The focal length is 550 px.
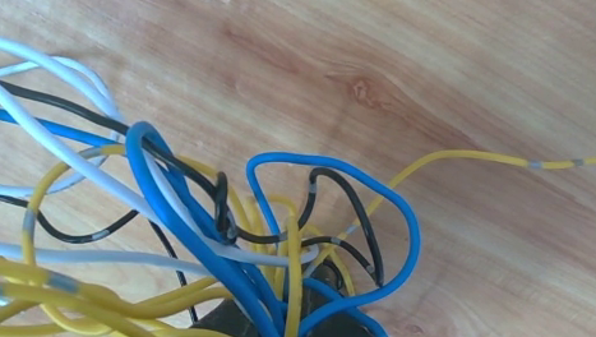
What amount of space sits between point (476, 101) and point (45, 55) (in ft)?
0.339

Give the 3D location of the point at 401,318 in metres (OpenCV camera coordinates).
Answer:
(0.029, 0.043, 0.153)

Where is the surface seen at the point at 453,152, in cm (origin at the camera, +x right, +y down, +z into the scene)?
(3.7, -0.4, 13.2)

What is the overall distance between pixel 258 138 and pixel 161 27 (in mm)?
34

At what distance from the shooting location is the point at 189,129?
0.457ft

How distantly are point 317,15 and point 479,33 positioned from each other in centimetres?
3.6

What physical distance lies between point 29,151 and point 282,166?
2.71 inches

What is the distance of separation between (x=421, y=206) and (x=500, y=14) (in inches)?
1.90

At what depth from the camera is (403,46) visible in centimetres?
12.4

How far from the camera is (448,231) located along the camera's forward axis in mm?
140

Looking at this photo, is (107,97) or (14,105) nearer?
(14,105)

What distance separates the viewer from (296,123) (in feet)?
0.442

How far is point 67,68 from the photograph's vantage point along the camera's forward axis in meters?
0.135

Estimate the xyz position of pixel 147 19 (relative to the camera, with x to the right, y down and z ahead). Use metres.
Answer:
(-0.035, -0.034, 0.130)

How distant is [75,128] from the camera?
0.143 metres

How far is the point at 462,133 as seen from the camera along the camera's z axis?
13.0cm

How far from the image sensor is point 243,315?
100mm

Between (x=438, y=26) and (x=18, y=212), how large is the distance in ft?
0.405

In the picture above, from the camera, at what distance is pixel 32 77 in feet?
0.455

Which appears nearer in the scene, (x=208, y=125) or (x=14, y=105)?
(x=14, y=105)

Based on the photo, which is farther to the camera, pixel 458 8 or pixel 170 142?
pixel 170 142
